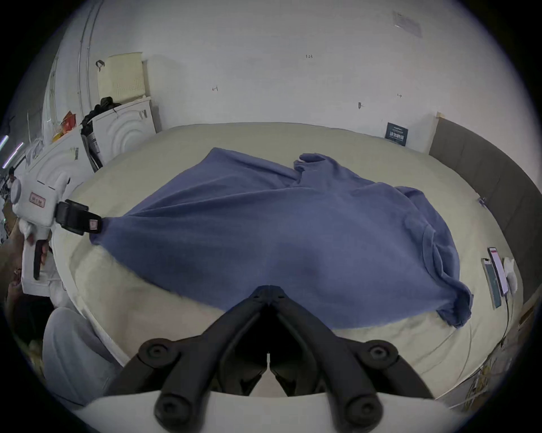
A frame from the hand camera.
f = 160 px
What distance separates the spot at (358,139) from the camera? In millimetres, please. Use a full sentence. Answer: The spot at (358,139) lies at roughly 652 mm from the camera.
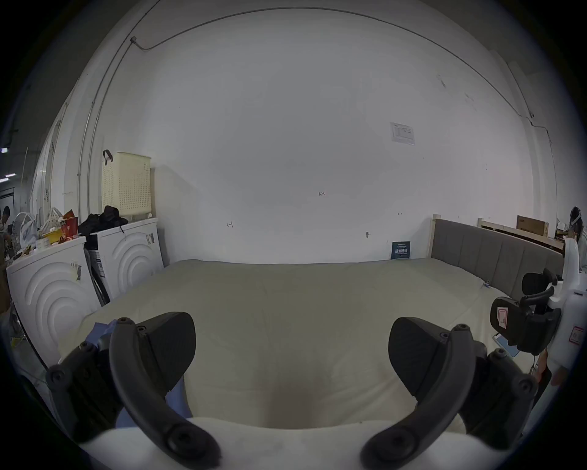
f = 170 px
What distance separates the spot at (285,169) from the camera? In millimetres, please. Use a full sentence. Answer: The spot at (285,169) lies at roughly 1082 mm from the camera.
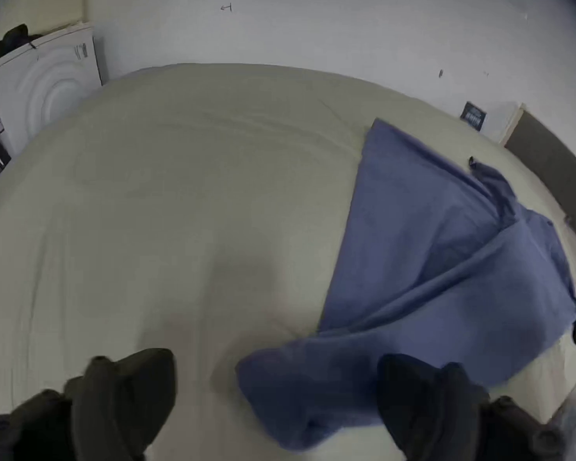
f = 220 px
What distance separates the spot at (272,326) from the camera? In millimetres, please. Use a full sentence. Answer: The spot at (272,326) lies at roughly 113 mm from the camera.
